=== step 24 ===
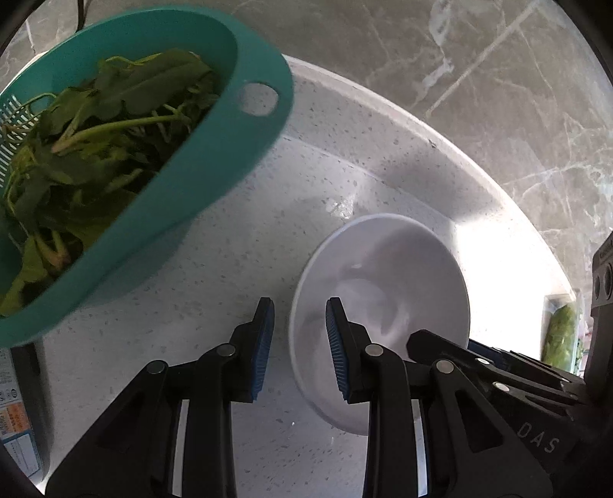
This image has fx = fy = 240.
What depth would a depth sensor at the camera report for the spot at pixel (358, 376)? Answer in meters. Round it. 0.07
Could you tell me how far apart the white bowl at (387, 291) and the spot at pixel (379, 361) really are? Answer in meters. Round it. 0.09
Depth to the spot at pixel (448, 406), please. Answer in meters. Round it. 0.05
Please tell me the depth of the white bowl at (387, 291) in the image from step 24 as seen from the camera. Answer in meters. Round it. 0.15
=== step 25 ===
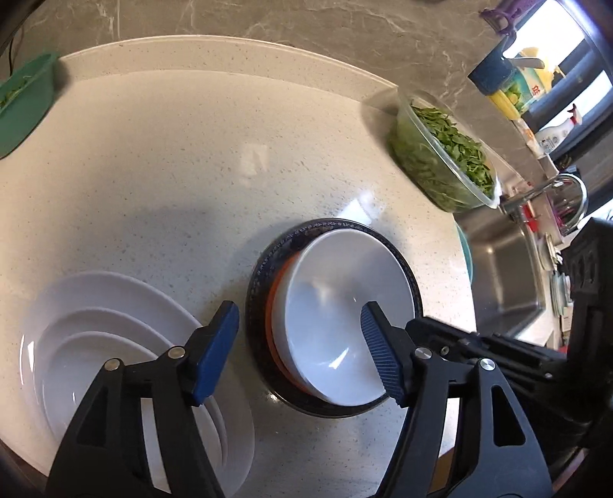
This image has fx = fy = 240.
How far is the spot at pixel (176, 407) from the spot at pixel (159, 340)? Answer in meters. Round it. 0.12
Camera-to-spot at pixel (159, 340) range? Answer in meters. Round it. 0.15
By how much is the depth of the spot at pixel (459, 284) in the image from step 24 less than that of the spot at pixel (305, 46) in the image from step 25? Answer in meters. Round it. 0.13
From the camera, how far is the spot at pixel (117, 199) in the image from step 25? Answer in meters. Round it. 0.17
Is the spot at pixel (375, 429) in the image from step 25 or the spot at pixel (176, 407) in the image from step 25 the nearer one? spot at pixel (176, 407) in the image from step 25
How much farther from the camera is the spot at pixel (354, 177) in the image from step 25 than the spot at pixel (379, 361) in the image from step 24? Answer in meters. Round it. 0.21
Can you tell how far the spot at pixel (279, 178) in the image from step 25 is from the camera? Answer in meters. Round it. 0.23
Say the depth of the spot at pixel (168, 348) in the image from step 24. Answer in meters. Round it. 0.10
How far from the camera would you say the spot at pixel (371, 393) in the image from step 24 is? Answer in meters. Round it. 0.06
